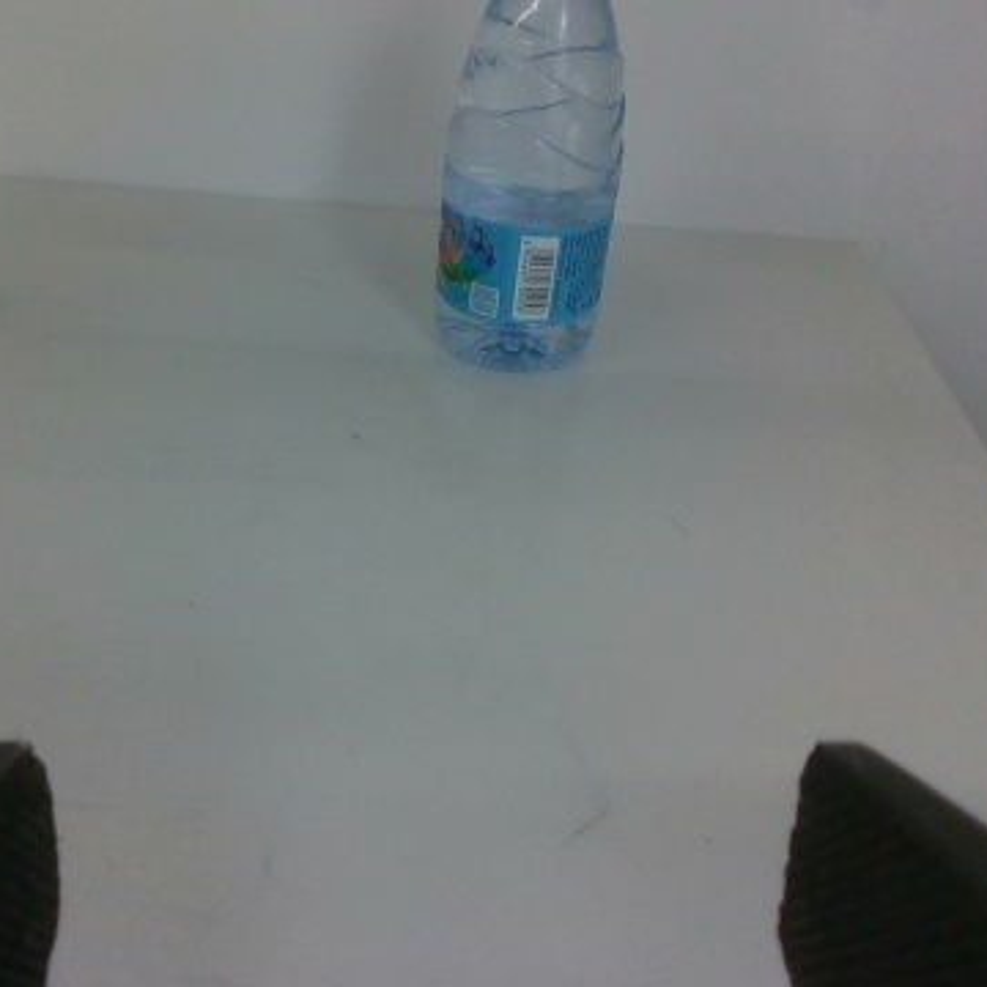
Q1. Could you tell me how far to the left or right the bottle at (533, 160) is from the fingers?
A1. 5.3cm right

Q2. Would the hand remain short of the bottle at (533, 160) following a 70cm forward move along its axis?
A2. no

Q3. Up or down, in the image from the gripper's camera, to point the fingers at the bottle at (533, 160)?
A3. up

